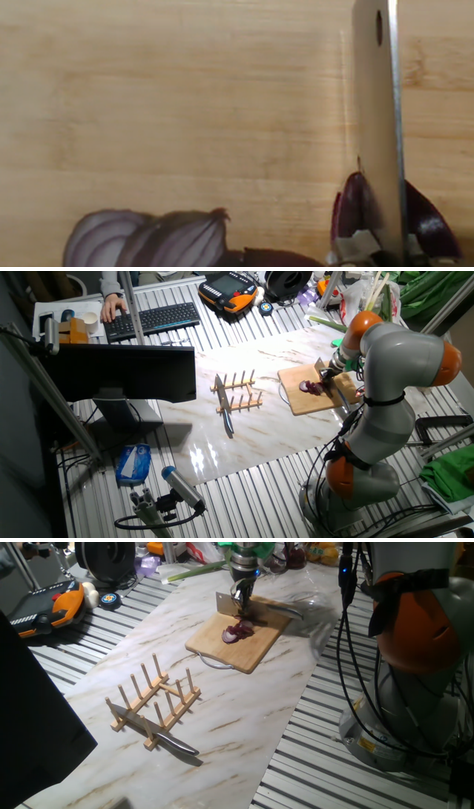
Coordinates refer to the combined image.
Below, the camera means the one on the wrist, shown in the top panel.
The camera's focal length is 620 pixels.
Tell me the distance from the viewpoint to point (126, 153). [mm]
About 255 millimetres
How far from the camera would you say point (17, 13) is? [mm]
About 258 millimetres
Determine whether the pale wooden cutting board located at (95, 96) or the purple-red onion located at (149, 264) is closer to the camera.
The purple-red onion
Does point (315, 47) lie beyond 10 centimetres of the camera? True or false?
True
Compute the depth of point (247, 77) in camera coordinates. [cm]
About 25 centimetres
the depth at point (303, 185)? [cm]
About 25 centimetres
